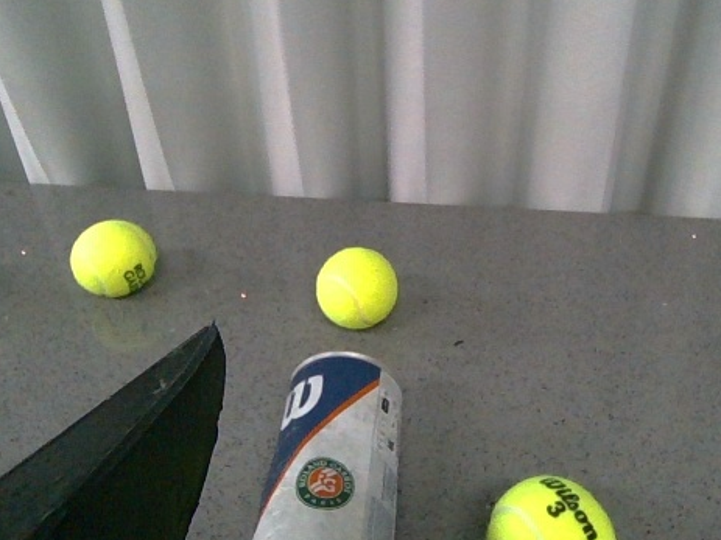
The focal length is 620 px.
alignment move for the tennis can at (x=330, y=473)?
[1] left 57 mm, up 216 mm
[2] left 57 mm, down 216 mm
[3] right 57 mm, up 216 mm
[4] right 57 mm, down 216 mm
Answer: [2]
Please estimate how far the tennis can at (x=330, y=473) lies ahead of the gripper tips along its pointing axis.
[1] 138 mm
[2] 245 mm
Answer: [1]
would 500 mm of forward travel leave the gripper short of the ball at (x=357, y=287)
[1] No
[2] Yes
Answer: [1]
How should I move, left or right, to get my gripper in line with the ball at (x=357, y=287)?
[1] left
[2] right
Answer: [1]
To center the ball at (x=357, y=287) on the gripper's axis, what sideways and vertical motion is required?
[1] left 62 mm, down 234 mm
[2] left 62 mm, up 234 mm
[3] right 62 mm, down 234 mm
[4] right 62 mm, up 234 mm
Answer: [1]
